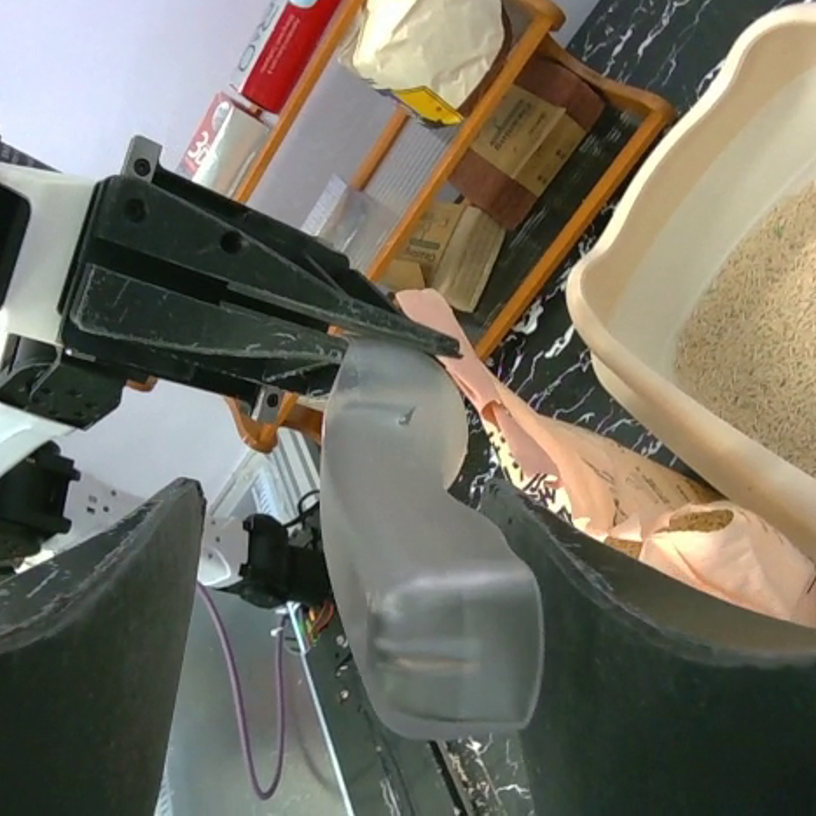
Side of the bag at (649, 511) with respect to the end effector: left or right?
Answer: right
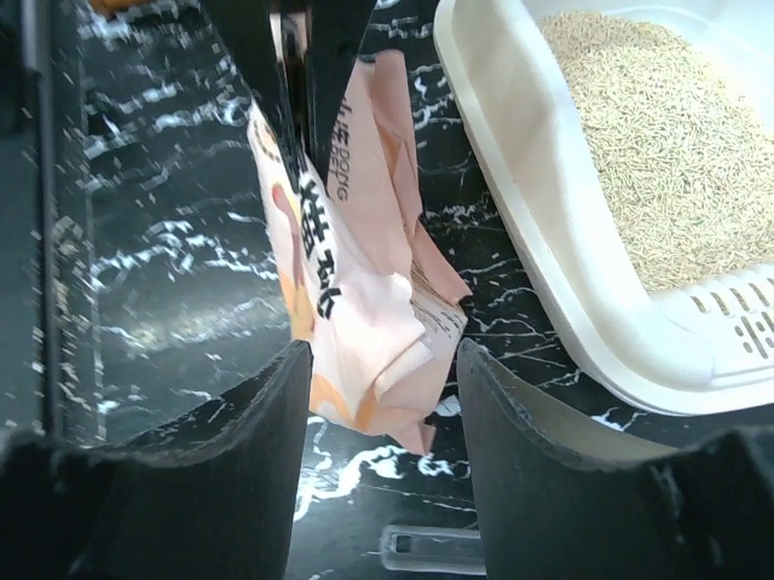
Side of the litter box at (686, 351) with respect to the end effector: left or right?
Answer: right
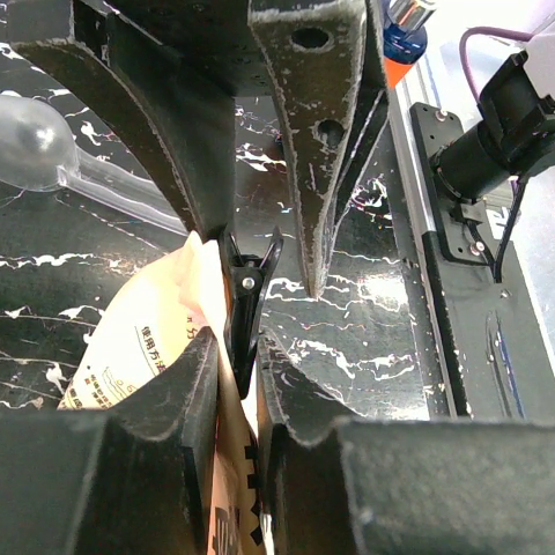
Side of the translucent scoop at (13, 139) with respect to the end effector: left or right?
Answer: left
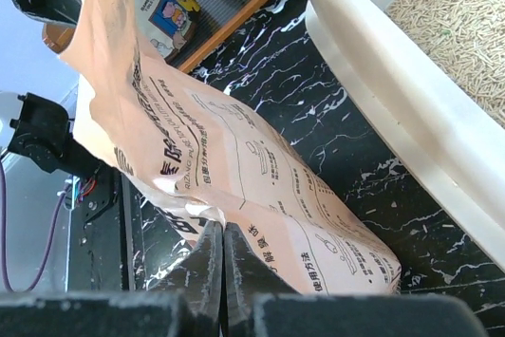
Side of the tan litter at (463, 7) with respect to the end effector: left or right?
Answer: right
